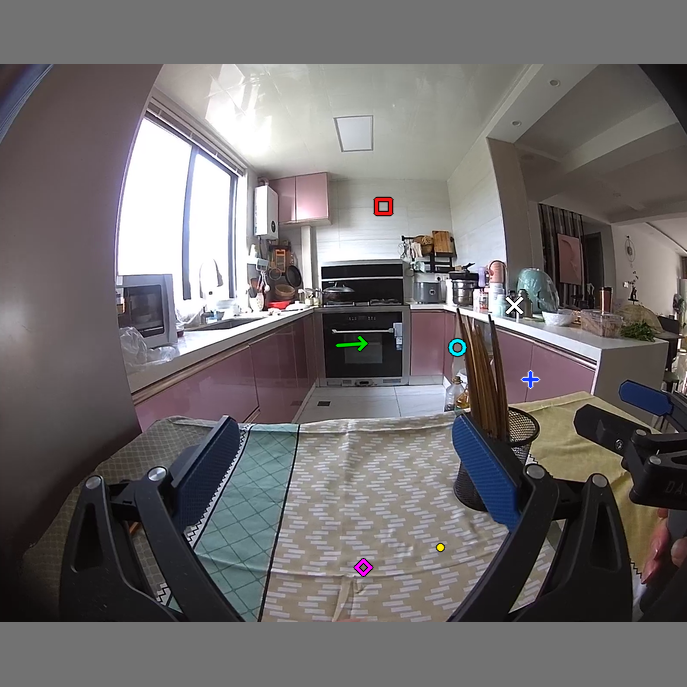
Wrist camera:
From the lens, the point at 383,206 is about 9.0 feet away.
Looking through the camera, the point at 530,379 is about 3.1 feet away.
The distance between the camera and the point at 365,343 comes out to 8.2 feet.
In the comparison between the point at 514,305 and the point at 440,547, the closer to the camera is the point at 440,547.
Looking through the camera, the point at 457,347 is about 6.9 feet away.
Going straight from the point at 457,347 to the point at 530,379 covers 3.8 feet.
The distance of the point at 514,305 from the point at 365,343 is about 4.8 feet.
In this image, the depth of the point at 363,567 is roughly 0.6 feet.
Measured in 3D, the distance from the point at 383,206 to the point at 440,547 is 10.2 feet.
